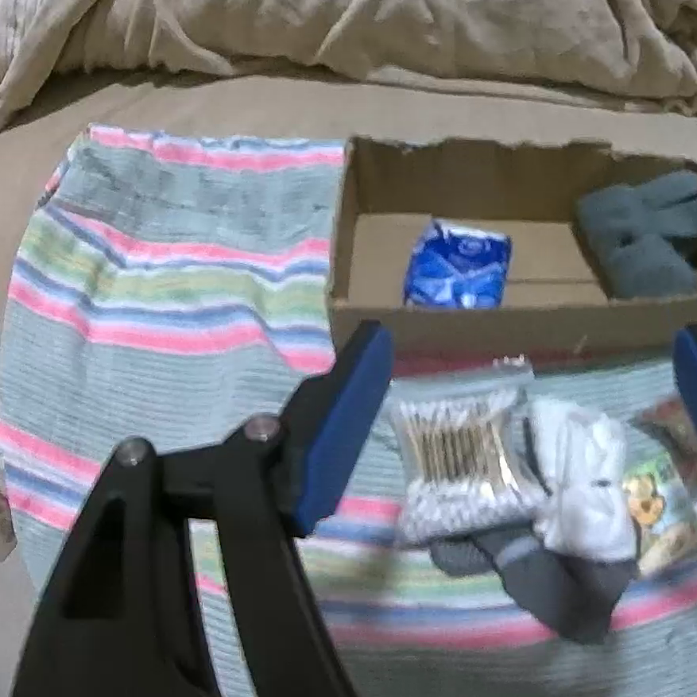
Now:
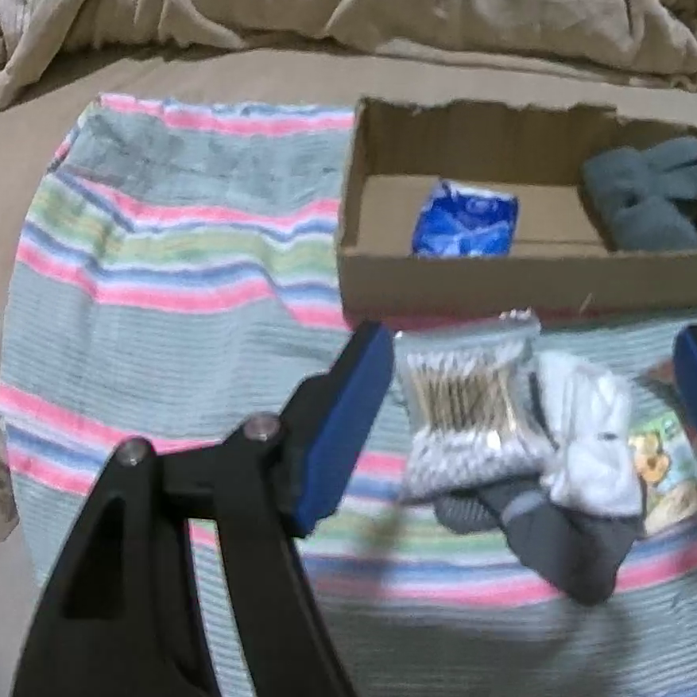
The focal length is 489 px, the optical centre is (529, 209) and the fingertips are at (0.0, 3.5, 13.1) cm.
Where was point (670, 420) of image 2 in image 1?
[664, 461]
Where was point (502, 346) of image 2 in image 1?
[495, 395]
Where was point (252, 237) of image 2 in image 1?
[243, 277]
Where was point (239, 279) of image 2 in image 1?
[231, 321]
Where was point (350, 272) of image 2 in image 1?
[341, 322]
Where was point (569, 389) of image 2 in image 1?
[563, 435]
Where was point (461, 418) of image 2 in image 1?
[455, 469]
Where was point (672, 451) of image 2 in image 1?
[667, 494]
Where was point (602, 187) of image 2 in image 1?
[596, 226]
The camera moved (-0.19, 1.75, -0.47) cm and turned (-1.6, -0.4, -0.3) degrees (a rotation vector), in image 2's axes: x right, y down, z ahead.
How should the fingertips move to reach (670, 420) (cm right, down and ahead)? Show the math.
In image 1: (664, 461)
Lens distortion: too large to triangulate
Depth by eye ≈ 25.1 cm
Right of the camera ≈ 8.0 cm
Down from the camera ≈ 11.9 cm
Offset = (right, down, depth) - fingertips = (8.0, 11.9, 25.1) - (0.0, 3.5, 13.1) = (8.0, 8.4, 12.0) cm
Between the fingers? no
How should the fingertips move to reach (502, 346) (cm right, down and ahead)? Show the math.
In image 1: (495, 395)
Lens distortion: too large to triangulate
Depth by eye ≈ 23.9 cm
Right of the camera ≈ -1.3 cm
Down from the camera ≈ 6.9 cm
Offset = (right, down, depth) - fingertips = (-1.3, 6.9, 23.9) - (0.0, 3.5, 13.1) = (-1.3, 3.4, 10.8) cm
Between the fingers? no
